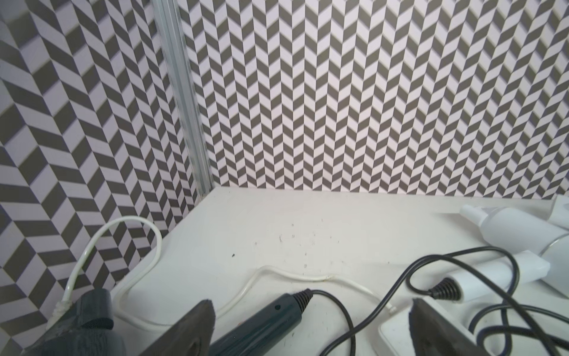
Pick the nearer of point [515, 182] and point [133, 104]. The nearer one is point [133, 104].
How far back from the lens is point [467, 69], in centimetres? Its depth is about 40.3 cm.
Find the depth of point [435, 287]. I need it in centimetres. It's about 24.2 cm away.
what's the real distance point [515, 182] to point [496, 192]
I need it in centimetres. My estimate is 4.5 cm.
